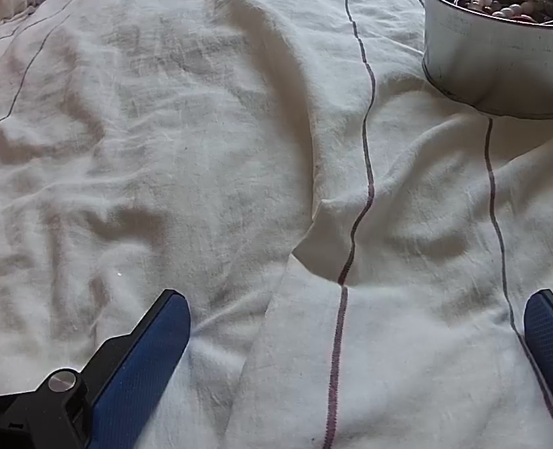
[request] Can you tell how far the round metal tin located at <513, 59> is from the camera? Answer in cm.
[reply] 14.5 cm
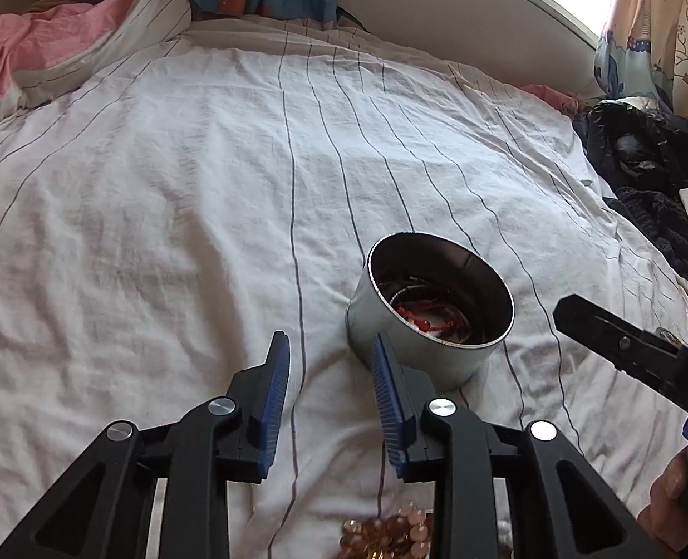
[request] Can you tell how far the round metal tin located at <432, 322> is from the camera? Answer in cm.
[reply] 22.0 cm
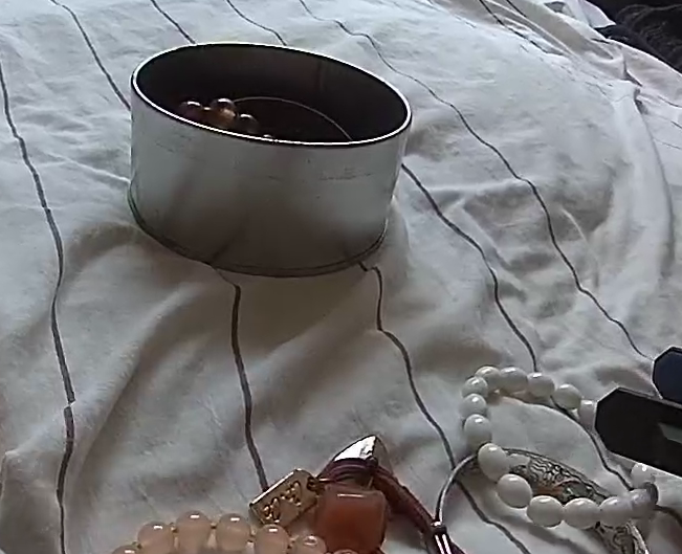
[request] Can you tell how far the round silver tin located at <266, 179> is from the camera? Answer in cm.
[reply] 19.4 cm
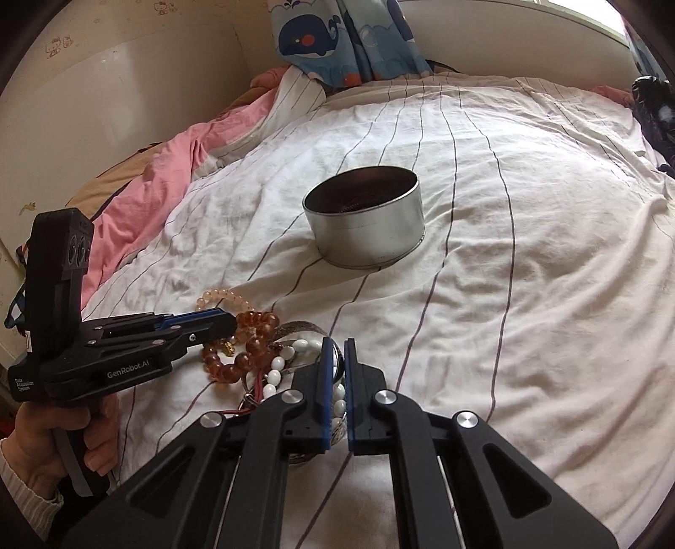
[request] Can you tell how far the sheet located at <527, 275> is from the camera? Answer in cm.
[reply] 14.7 cm
